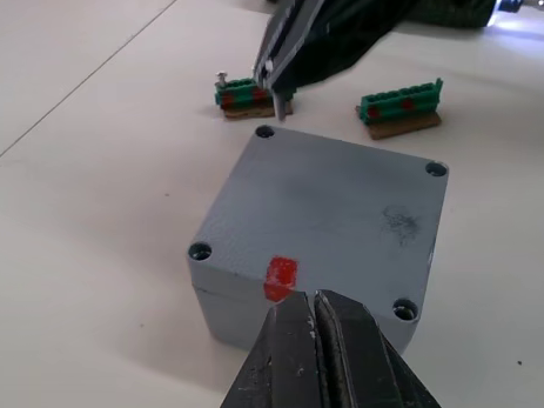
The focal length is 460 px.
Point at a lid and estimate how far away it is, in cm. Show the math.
Position in the image: (326, 212)
Edge pixels: (214, 204), (432, 248)
Size in pixels = sqrt((432 - 214)^2 + (248 - 204)^2) = 222 px
Actual size: about 7.7 cm
Distance from the camera = focal length * actual size / size in pixels = 460 * 7.7 / 222 = 16.0 cm
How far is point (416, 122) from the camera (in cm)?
27.0
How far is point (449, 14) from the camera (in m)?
0.32
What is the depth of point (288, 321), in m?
0.08
